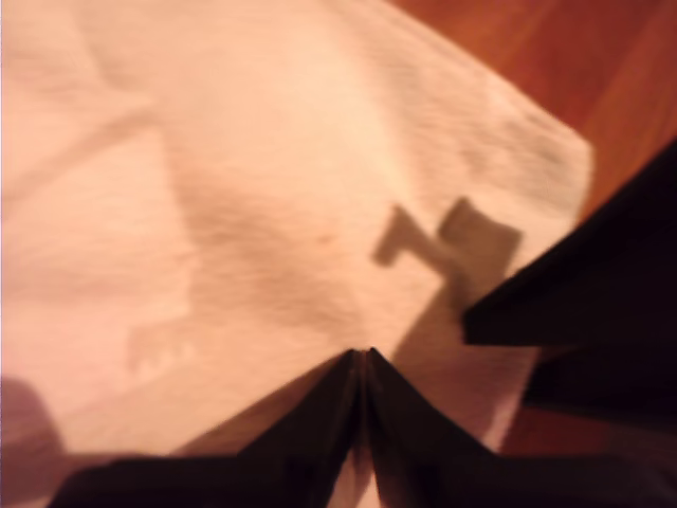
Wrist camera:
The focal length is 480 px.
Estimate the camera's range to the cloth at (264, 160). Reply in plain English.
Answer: Relative to the camera, the cloth at (264, 160) sits at a depth of 0.128 meters.
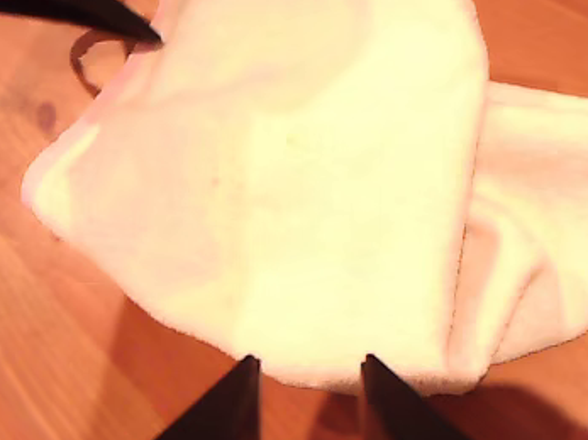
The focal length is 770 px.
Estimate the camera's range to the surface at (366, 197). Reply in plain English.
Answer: Relative to the camera, the surface at (366, 197) sits at a depth of 0.267 meters.
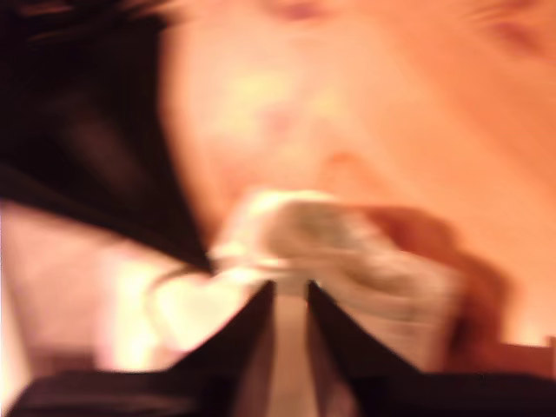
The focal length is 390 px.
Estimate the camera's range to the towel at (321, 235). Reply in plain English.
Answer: Relative to the camera, the towel at (321, 235) sits at a depth of 0.222 meters.
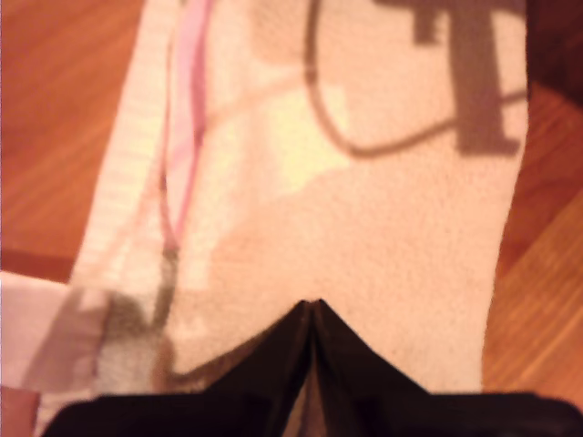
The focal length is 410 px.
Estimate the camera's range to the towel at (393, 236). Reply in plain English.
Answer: Relative to the camera, the towel at (393, 236) sits at a depth of 0.141 meters.
